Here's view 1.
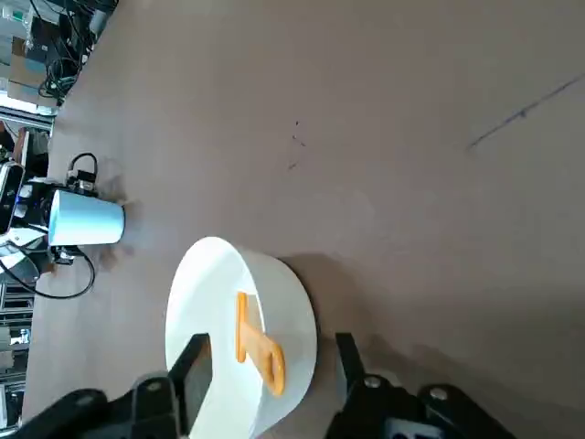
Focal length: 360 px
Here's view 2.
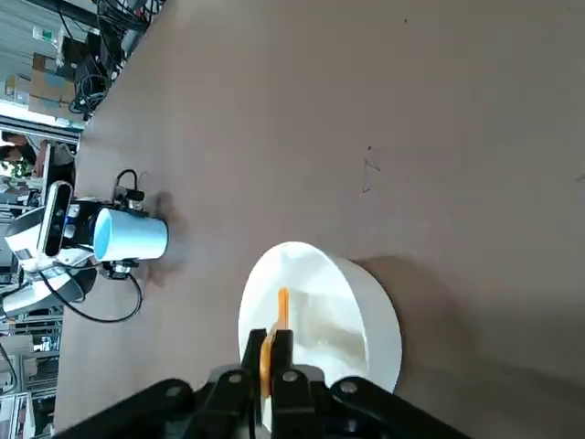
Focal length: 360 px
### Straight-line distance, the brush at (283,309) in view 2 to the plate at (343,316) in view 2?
0.039 metres.

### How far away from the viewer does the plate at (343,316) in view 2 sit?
0.207 metres.

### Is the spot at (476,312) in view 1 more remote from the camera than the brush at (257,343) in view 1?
No.

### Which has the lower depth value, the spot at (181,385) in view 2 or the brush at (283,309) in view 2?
The spot at (181,385) in view 2.

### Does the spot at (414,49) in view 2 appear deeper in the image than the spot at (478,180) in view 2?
Yes.

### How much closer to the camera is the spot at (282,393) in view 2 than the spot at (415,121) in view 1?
0.065 metres.

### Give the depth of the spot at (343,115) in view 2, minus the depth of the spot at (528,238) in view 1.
0.132 metres.

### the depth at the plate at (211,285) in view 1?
0.245 metres.

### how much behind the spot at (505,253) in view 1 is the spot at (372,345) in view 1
0.041 metres.

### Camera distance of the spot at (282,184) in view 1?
0.238 metres.

